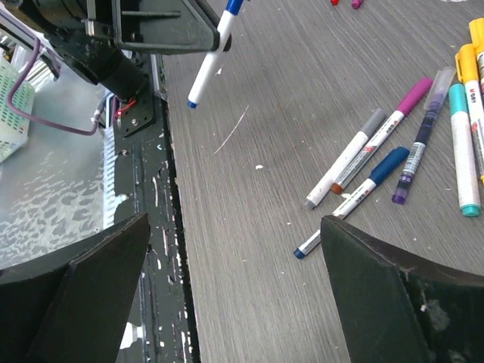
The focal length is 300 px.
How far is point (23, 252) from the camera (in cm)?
51.3
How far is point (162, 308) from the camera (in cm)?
33.7
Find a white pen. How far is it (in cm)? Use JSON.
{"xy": [320, 190], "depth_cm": 29.3}
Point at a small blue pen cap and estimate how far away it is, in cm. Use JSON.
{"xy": [457, 101], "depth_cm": 26.2}
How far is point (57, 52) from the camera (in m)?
0.417
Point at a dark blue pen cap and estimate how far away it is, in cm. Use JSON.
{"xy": [398, 154], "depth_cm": 26.8}
